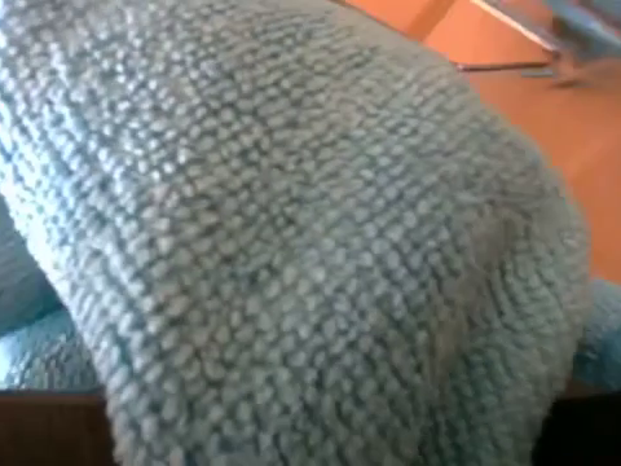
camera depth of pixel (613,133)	18.5 cm
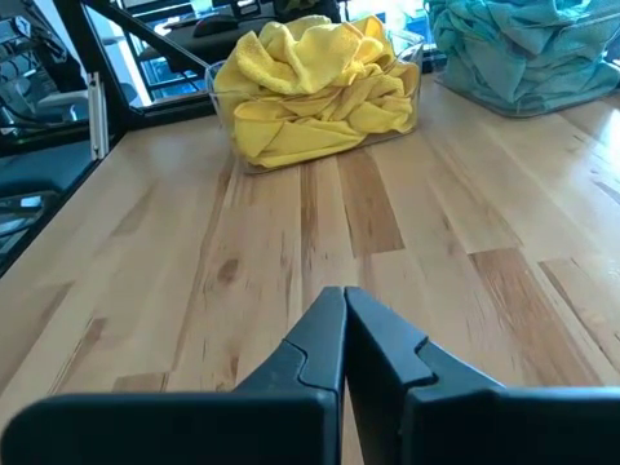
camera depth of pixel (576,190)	36.9 cm
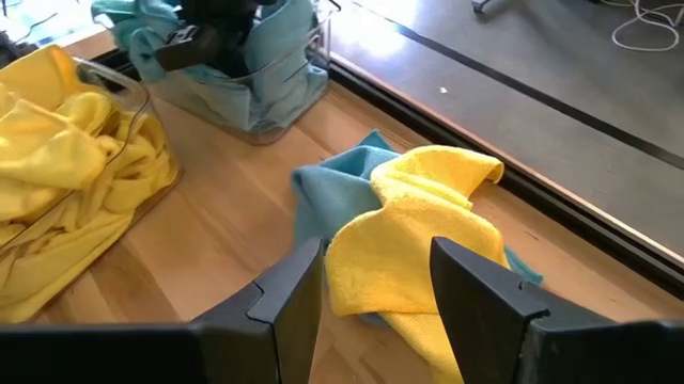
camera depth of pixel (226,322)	5.7 cm
